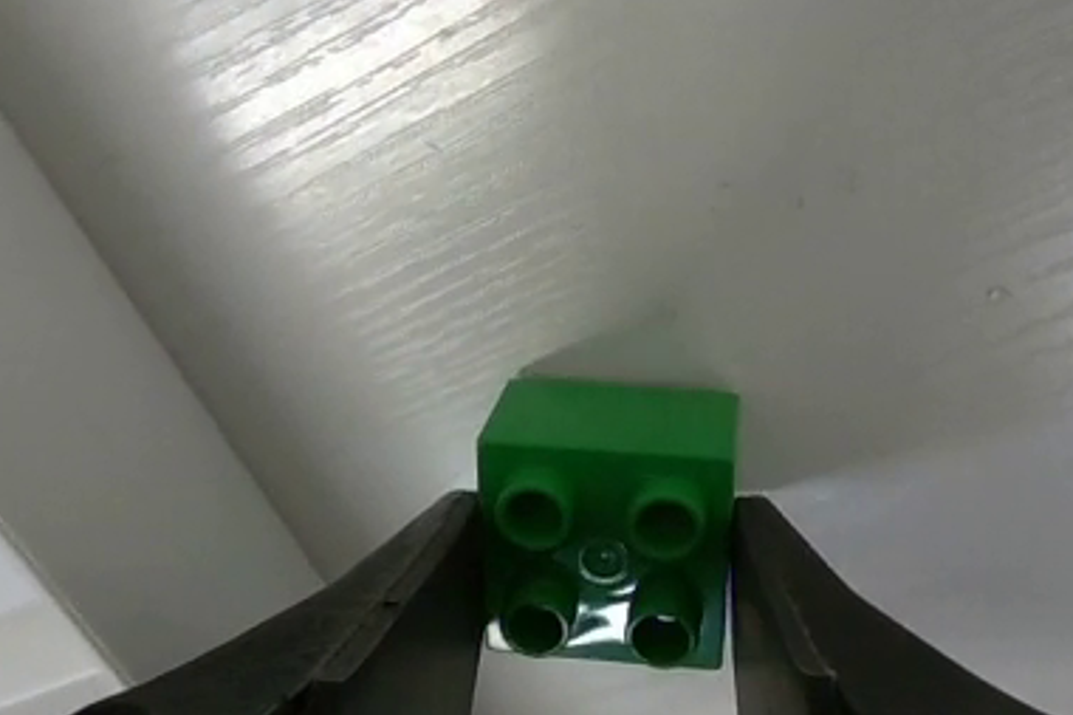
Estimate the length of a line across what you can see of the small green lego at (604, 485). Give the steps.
Actual size ≈ 3.6 cm
Edges: (594, 655), (611, 382)
Size in pixels = sqrt((611 - 594)^2 + (655 - 382)^2) = 274 px
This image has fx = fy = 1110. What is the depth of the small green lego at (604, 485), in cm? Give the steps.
Distance from the camera = focal length * actual size / size in pixels = 1110 * 3.6 / 274 = 14.6 cm
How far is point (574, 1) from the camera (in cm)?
12.9
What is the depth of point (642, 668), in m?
0.172
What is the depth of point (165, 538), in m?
0.139
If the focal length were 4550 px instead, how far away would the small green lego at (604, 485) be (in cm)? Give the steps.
Distance from the camera = focal length * actual size / size in pixels = 4550 * 3.6 / 274 = 59.8 cm
